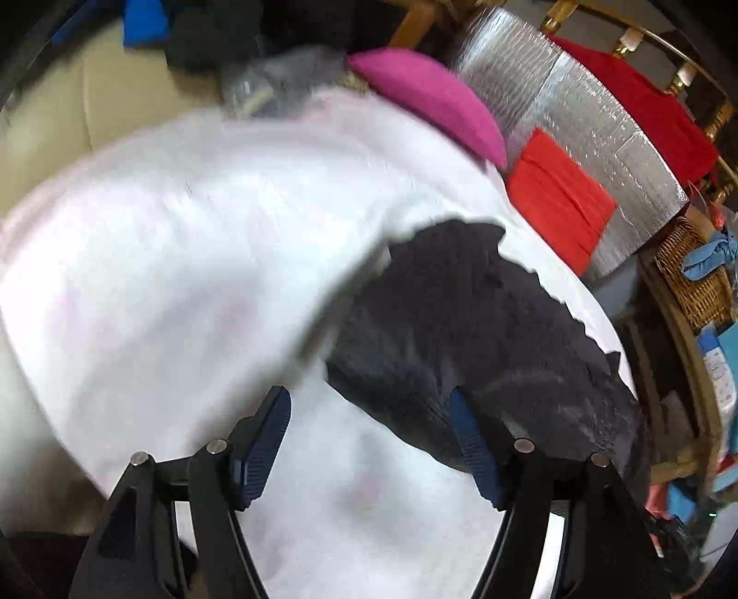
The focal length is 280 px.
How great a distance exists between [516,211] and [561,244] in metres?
0.219

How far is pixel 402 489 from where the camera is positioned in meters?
0.171

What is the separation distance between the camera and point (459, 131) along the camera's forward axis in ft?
1.509

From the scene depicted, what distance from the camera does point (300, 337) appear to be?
202 mm

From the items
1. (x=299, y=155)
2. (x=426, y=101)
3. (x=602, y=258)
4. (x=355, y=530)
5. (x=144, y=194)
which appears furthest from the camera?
(x=602, y=258)

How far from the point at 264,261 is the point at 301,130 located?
37.2 centimetres

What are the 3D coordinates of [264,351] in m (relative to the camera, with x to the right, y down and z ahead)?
(-0.071, 0.024, 0.185)

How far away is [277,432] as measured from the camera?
94 mm

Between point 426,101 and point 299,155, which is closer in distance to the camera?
point 299,155

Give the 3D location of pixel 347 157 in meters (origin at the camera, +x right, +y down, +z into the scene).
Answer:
(-0.035, -0.261, 0.414)

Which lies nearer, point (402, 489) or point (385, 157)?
point (402, 489)

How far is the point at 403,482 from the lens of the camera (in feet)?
0.570

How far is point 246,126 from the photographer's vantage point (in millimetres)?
371

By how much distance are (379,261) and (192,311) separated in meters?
0.185

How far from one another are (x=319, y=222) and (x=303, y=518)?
266 millimetres

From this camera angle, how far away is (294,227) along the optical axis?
0.879 feet

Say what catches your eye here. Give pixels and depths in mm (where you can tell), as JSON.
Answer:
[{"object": "silver foil mat", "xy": [576, 107]}, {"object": "white bed cover", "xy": [161, 253], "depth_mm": 194}, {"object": "pink cushion", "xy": [429, 102], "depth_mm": 436}, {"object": "wicker basket", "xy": [701, 298]}, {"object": "folded red cloth", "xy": [558, 197], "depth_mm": 680}]

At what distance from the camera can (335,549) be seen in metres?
0.135
